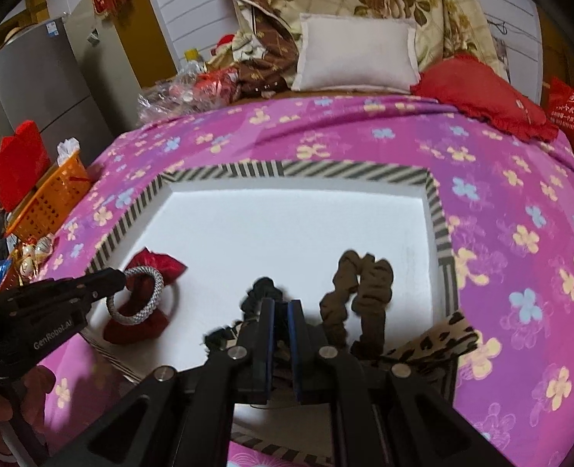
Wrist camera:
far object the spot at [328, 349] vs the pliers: no pliers visible
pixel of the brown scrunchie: [365, 290]
